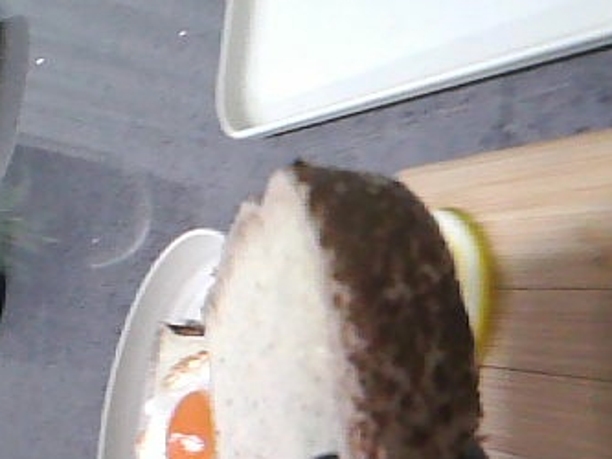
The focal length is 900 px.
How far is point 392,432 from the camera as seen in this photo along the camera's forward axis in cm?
9.4

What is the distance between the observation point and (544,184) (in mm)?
250

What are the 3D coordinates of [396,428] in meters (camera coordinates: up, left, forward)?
(-0.021, -0.010, 0.095)

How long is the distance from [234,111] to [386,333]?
38.4 centimetres

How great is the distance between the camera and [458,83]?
311 millimetres

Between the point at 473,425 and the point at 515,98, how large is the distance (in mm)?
208

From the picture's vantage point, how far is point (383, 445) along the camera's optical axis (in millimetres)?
94

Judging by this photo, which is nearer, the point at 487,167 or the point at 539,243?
the point at 539,243

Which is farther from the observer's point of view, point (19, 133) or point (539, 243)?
point (19, 133)

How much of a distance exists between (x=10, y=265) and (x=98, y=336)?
0.309m

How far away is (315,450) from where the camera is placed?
11.7cm

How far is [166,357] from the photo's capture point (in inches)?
17.96

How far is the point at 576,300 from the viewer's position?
0.764 feet

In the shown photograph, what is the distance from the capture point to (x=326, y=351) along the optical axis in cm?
10.5

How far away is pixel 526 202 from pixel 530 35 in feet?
0.209

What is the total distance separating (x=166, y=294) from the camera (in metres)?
0.480

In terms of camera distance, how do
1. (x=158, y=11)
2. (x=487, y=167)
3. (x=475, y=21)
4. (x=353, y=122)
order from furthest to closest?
1. (x=158, y=11)
2. (x=353, y=122)
3. (x=475, y=21)
4. (x=487, y=167)

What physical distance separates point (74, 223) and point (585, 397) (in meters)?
0.574

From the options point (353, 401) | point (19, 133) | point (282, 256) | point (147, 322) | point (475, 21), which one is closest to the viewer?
point (353, 401)

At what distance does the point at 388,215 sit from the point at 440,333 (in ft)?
0.052

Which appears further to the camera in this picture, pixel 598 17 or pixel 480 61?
pixel 480 61

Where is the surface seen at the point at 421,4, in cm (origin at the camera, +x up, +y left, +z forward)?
(8.7, -4.5, 35.1)

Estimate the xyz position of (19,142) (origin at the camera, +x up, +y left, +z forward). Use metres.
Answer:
(0.089, 0.293, 0.974)
